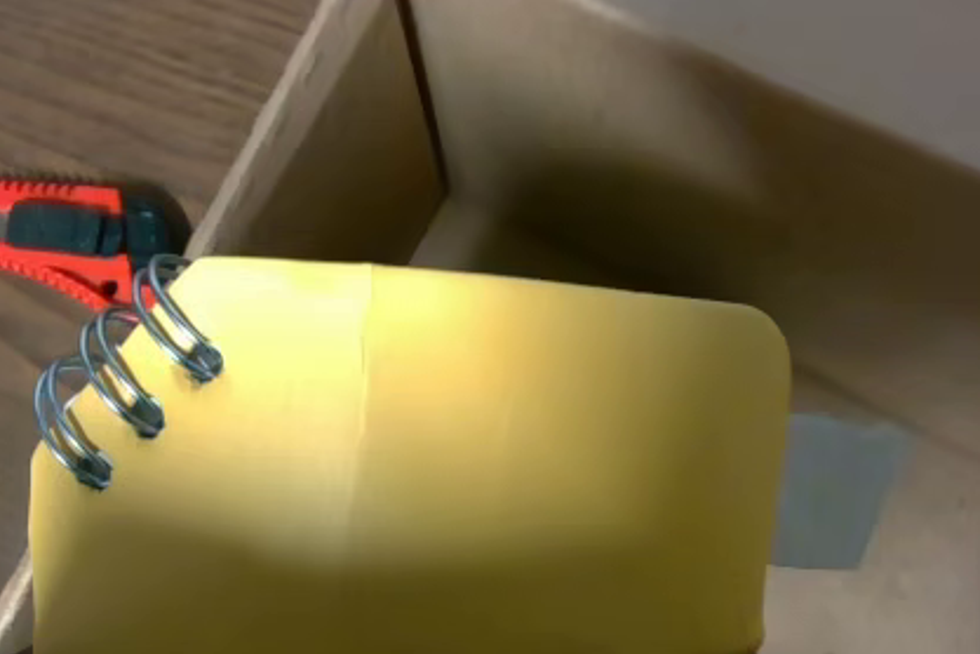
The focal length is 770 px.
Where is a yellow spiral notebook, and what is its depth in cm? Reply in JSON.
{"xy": [398, 584], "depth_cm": 7.9}
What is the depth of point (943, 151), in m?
0.102
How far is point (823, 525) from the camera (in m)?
0.184
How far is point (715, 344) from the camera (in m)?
0.080
